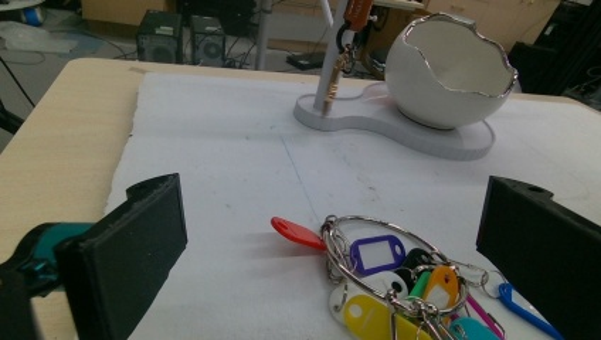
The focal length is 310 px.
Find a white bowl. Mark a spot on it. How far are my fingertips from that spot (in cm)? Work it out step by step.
Where the fingertips would meet: at (326, 190), depth ≈ 11.4 cm
White bowl: at (451, 75), depth ≈ 39.0 cm
Ahead = object depth - fingertip depth = 39.0 - 11.4 = 27.6 cm
Right of the fingertips ≈ 18.3 cm
Down from the fingertips ≈ -12.8 cm
Straight-line distance = sqrt(ahead^2 + right^2 + down^2) = sqrt(27.6^2 + 18.3^2 + (-12.8)^2) = 35.5 cm
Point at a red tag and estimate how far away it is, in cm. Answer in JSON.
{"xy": [291, 230], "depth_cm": 18.2}
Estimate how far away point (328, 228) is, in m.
0.201
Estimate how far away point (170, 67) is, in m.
0.424
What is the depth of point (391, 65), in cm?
34.1
